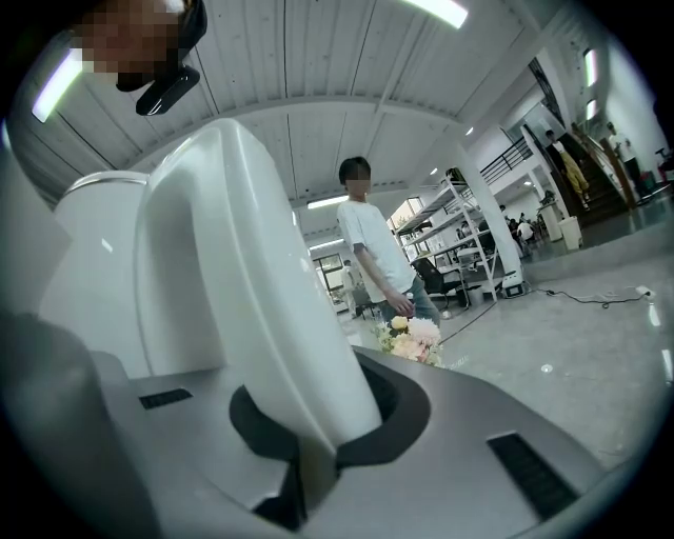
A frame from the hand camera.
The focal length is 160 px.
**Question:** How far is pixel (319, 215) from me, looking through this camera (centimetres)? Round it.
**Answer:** From the viewpoint of this photo, pixel (319, 215) is 392 centimetres away.

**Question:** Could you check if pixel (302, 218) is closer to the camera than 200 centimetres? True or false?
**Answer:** false

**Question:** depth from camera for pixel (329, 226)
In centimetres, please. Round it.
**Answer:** Pixel (329, 226) lies at roughly 477 centimetres from the camera.

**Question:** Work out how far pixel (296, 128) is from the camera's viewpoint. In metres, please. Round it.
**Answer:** Seen from the camera, pixel (296, 128) lies at a depth of 1.57 metres.

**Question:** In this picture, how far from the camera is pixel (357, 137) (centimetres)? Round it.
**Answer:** The distance between the lens and pixel (357, 137) is 193 centimetres.

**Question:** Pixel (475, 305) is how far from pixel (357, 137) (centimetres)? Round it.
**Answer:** The vector from pixel (357, 137) to pixel (475, 305) has a length of 307 centimetres.

